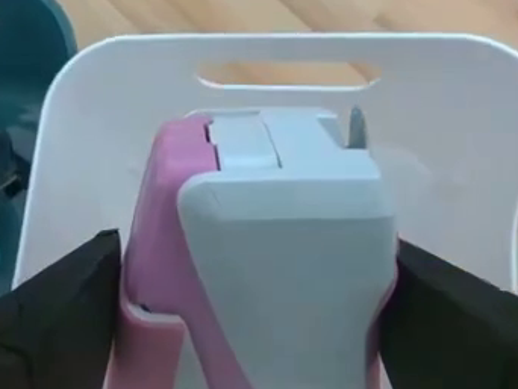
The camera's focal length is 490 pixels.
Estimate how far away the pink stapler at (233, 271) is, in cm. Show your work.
Actual size ~ 4.6 cm
Endpoints: (124, 271), (396, 271)
Size in the image = 396 - 124 = 272 px
Depth = focal length * actual size / size in the image = 490 * 4.6 / 272 = 8.3 cm
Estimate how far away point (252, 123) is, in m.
0.092
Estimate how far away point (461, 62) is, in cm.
12.0
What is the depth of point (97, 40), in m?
0.242
